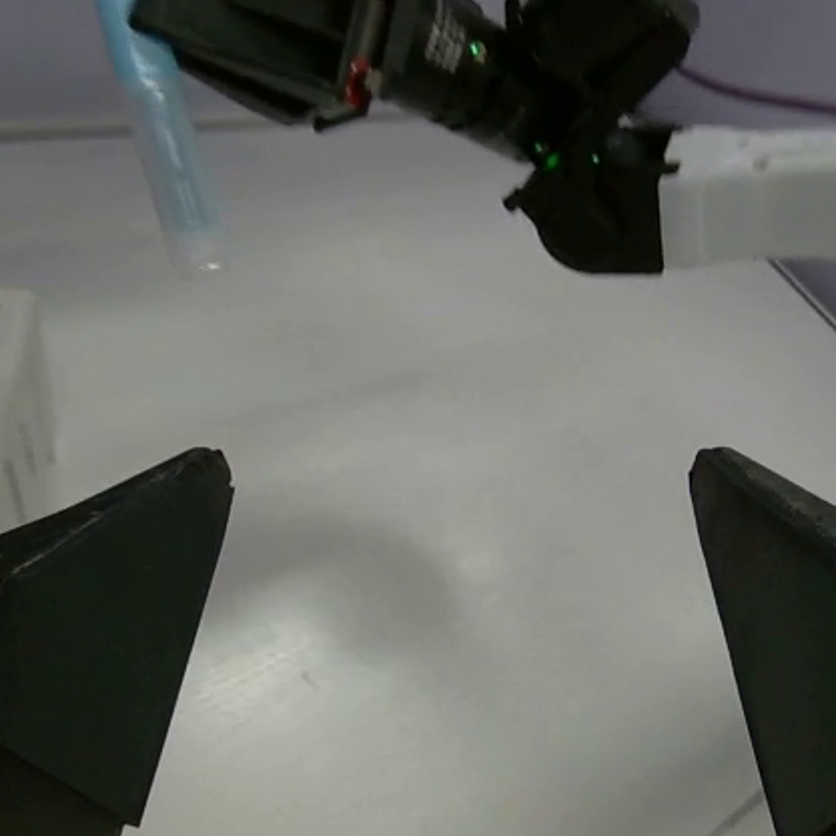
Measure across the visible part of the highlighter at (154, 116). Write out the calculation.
Physical size ~ 2.1 cm
Opposite edges: (133, 123), (187, 108)
Size in the image = sqrt((187 - 133)**2 + (123 - 108)**2) = 56 px
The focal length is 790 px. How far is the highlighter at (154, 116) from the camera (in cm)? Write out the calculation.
Distance from the camera = focal length * physical size / size in the image = 790 * 2.1 / 56 = 29.6 cm
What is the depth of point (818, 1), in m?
0.87
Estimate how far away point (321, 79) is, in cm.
31.3
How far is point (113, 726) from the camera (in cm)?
10.6
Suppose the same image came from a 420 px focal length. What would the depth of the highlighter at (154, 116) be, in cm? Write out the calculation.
Distance from the camera = focal length * physical size / size in the image = 420 * 2.1 / 56 = 15.8 cm
